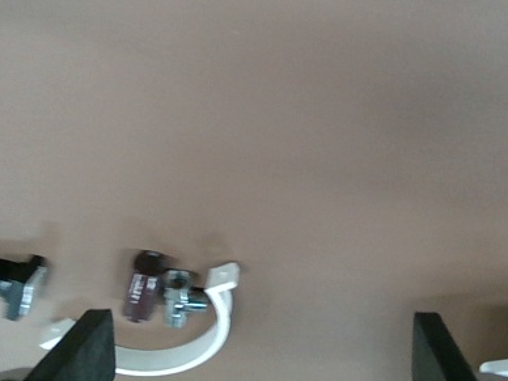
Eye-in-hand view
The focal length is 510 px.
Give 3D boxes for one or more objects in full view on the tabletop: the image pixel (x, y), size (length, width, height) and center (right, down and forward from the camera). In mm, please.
- small metal connector: [181, 300]; [56, 36, 19]; [-59, 97, 476] mm

